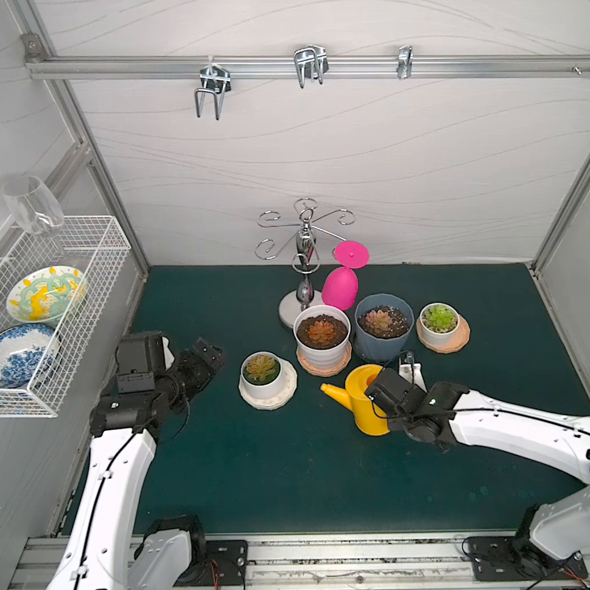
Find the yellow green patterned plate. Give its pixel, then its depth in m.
(49, 294), 0.723 m
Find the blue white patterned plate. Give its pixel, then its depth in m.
(12, 357), 0.640 m
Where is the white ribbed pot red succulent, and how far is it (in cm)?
(322, 331), 95.8 cm
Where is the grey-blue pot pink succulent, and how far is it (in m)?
(382, 322), 0.980 m
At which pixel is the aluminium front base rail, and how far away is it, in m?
(361, 564), 0.762 m
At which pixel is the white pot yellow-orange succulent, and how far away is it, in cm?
(262, 373), 92.1 cm
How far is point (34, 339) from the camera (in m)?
0.647
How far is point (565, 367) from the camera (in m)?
1.040
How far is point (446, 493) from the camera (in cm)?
83.2
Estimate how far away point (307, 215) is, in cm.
88.1
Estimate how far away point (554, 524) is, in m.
0.598
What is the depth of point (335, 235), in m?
0.901
